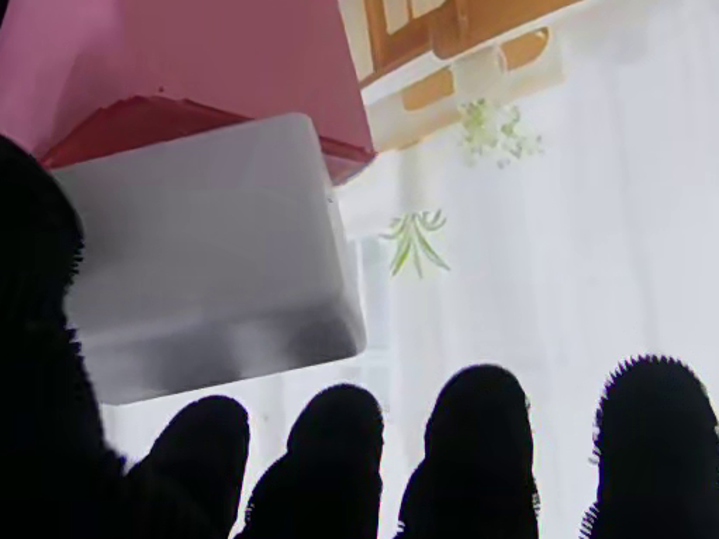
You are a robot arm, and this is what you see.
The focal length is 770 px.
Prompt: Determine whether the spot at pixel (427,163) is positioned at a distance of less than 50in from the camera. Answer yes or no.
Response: yes

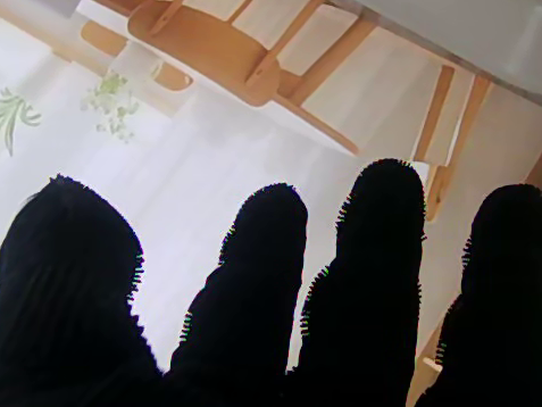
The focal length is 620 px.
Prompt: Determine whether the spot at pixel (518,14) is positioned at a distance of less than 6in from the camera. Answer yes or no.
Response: no

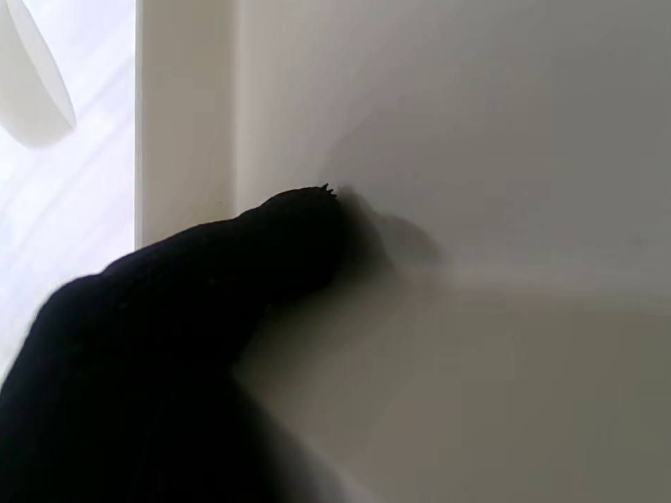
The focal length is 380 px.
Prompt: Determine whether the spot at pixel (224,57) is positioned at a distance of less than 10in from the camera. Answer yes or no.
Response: yes

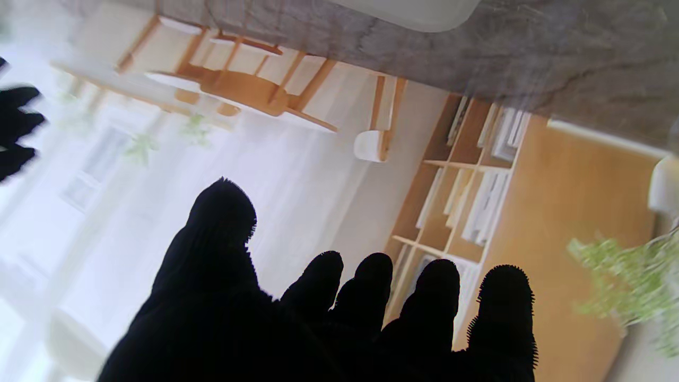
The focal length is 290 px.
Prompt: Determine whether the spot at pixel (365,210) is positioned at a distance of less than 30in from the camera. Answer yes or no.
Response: yes

